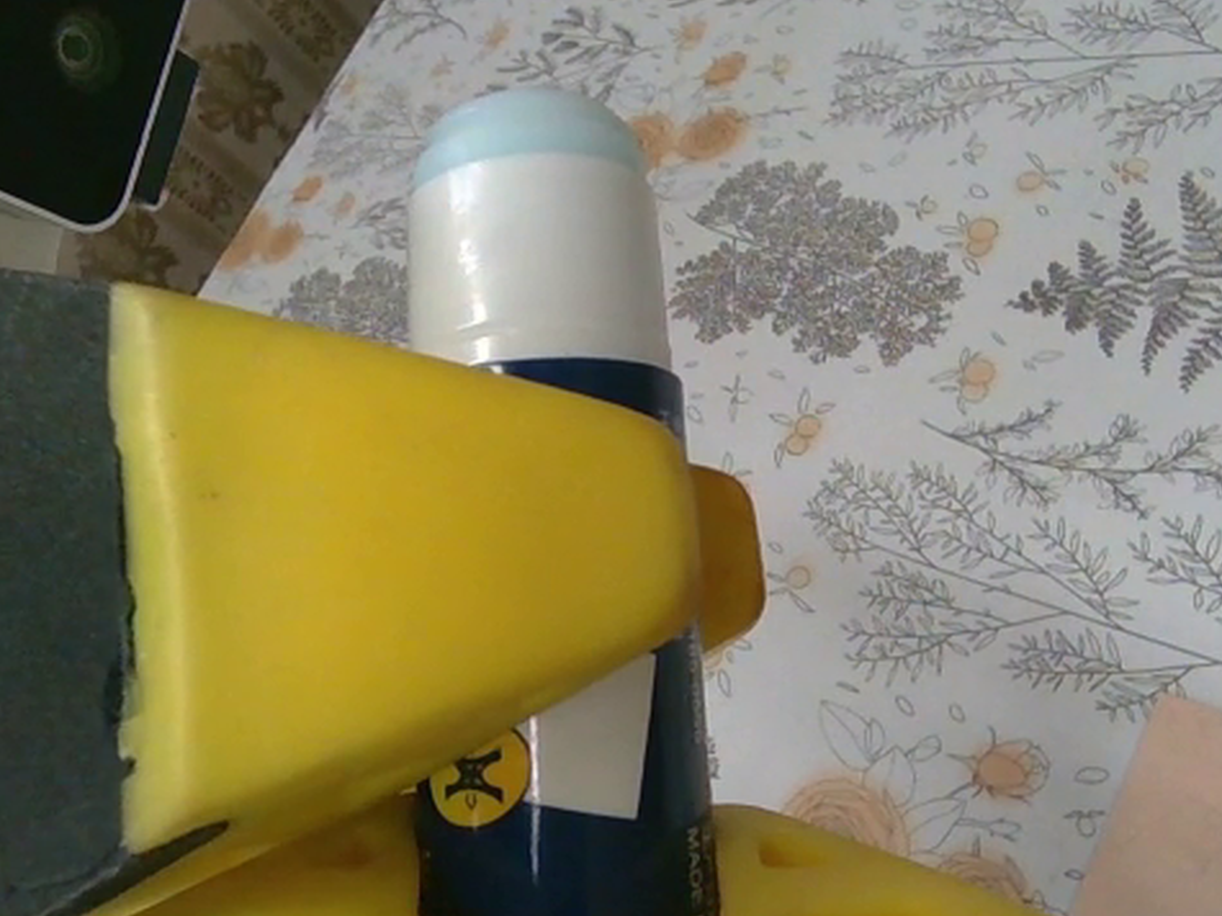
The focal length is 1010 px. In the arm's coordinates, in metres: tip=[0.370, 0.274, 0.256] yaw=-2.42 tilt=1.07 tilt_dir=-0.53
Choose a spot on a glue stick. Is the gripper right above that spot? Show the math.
Glue stick: at (564, 837)
Where the gripper would land: (570, 858)
Error right in the image: about 0.010 m
Error up in the image: about -0.002 m
Image right, in the arm's axes = (cos(yaw), sin(yaw)) = (cos(-2.42), sin(-2.42)) = (-0.751, -0.661)
Image up, in the arm's axes = (-sin(yaw), cos(yaw)) = (0.661, -0.751)
Move = error right * image right + error up * image up = 0.010 * (-0.751, -0.661) + (-0.002) * (0.661, -0.751) = (-0.009, -0.005) m
Target = tip + move = (0.370, 0.274) + (-0.009, -0.005) = (0.361, 0.269) m
Distance to move = sqrt((-0.009)^2 + (-0.005)^2) = 0.010 m
Lined up (within 0.02 m)? 0.010 < 0.02, so yes
